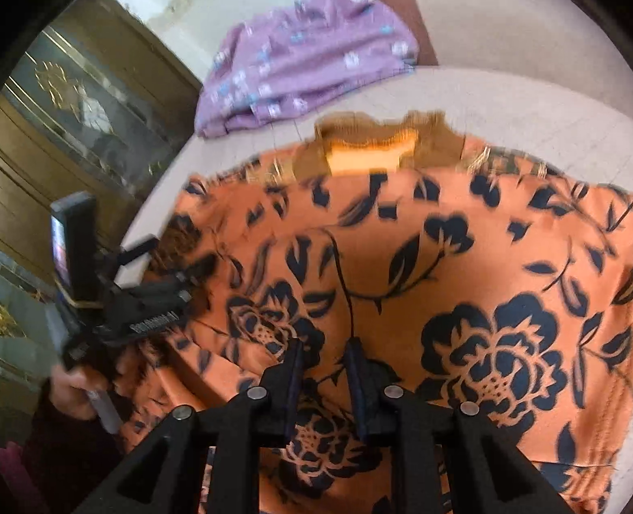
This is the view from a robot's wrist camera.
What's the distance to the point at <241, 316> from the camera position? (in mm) around 148 mm
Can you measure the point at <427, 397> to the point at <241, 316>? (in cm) around 11.6 cm
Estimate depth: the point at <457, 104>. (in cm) around 19.5 cm
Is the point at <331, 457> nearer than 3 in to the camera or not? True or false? false
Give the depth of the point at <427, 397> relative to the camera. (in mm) around 89 mm
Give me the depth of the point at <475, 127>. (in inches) around 6.6 in
